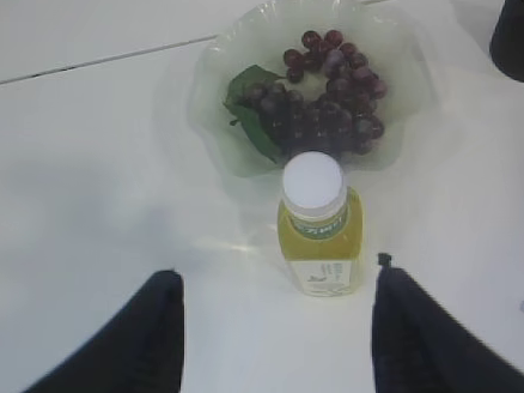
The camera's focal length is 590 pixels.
How far left/right must the TCP travel to sit in line with the bottle? Give it in cm. No need to be exact. Number only. Count right as positive.
+3

Determine if the end effector, advanced 43 centimeters along its pointing direction, would still be short of the bottle. True or false?
False.

